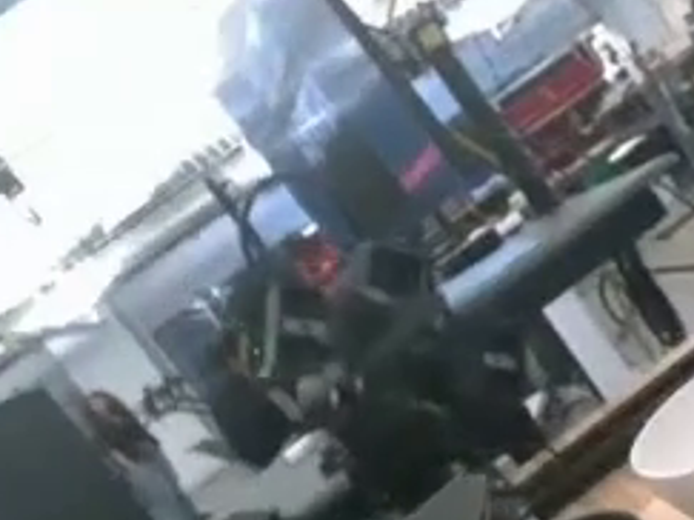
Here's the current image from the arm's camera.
Comparing how far the point at (389, 67) and the point at (115, 235) are from the camera, the farther is the point at (115, 235).
Of the point at (27, 52) and the point at (441, 130), nearest the camera position is the point at (441, 130).
Measured point to point, the point at (115, 235) and the point at (27, 52) are 2.6 feet apart.
The camera depth at the point at (147, 78) is 13.2 feet.
The point at (92, 272) sits 12.9 feet from the camera.
